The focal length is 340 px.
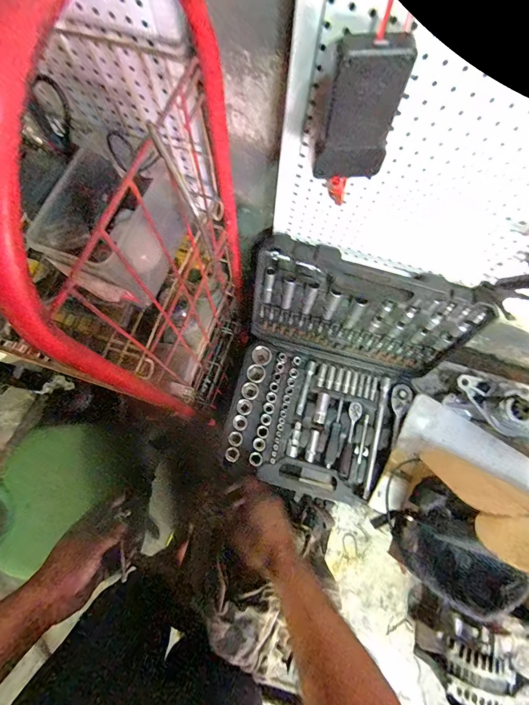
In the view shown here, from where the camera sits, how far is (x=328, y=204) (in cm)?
45.3

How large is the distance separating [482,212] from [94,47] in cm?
44.1

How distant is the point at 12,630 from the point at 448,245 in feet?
2.284

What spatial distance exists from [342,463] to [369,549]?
184mm

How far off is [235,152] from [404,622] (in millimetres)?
889

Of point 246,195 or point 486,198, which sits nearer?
point 486,198

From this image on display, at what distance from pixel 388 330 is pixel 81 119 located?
576mm

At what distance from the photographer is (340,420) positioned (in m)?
0.729

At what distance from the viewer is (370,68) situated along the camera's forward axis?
0.834 ft

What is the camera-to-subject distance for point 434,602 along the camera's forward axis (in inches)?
25.46

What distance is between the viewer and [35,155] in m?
0.356

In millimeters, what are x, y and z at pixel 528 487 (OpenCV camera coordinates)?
(552, 283, 718)

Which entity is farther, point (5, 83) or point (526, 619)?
point (526, 619)

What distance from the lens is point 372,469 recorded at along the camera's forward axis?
69.7 centimetres

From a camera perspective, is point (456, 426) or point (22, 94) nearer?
point (22, 94)

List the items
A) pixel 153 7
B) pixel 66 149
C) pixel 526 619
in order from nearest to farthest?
pixel 153 7, pixel 66 149, pixel 526 619

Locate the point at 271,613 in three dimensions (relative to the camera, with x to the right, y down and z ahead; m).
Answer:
(0.012, 0.430, 0.564)

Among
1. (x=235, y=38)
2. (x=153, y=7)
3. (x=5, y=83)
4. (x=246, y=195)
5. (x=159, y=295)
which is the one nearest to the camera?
(x=5, y=83)

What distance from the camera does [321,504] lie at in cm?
71.1

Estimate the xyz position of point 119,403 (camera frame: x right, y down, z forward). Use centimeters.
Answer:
(-45.8, 16.0, 108.5)

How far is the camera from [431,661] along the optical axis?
0.608 metres

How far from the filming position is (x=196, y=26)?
0.271m

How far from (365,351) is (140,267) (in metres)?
0.497
